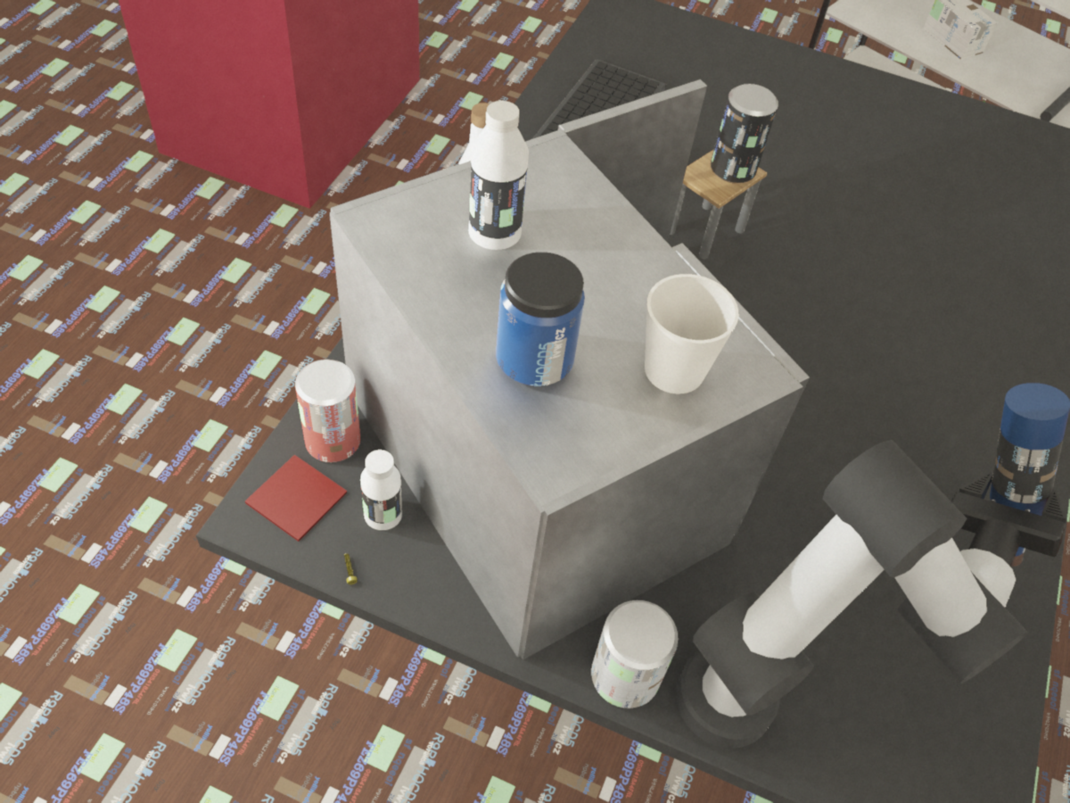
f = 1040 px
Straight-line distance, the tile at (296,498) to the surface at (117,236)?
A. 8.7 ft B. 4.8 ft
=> B.
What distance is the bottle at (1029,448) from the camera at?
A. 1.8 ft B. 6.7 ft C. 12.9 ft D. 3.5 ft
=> D.
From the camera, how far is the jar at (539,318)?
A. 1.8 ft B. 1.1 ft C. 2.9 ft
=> C.
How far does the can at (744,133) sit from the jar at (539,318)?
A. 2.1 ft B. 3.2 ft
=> A.
